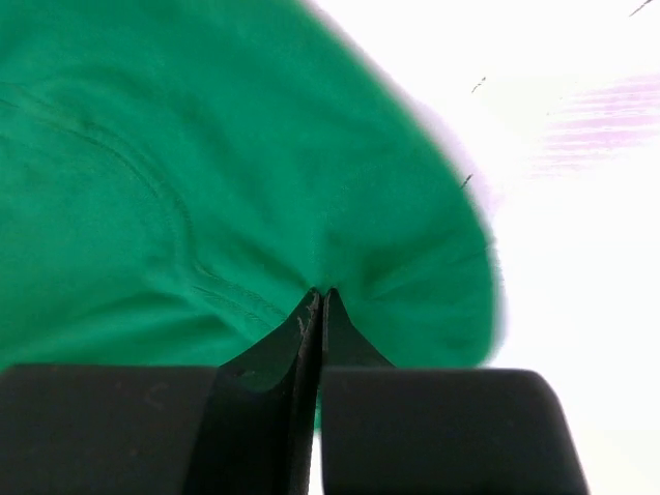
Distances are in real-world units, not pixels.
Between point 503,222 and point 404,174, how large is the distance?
0.043 metres

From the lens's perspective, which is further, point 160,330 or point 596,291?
point 160,330

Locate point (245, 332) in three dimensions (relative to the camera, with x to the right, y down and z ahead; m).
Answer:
(-0.039, 0.040, 0.190)

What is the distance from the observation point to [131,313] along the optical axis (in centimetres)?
19.8

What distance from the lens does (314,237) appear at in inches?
6.35

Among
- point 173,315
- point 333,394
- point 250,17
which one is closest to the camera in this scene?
point 333,394

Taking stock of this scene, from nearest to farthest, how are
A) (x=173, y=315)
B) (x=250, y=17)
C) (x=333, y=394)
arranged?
(x=333, y=394), (x=250, y=17), (x=173, y=315)

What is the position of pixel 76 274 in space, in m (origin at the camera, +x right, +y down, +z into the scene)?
(-0.121, 0.013, 0.196)

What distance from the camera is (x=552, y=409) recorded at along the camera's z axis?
32mm

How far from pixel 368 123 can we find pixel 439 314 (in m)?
0.085

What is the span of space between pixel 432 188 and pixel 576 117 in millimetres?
53

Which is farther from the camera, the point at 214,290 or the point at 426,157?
the point at 214,290

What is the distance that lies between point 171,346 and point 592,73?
20.7 cm

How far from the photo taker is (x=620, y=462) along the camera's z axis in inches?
7.73

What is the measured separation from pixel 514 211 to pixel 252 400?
0.455 ft

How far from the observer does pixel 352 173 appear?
0.152 m

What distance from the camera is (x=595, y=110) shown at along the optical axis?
133mm

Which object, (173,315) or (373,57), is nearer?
(373,57)

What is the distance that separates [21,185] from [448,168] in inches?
7.26

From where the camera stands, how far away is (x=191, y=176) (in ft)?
0.543

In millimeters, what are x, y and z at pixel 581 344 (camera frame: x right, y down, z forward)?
(109, 42, 172)

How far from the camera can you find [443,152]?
149 millimetres

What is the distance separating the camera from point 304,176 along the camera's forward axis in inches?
6.10
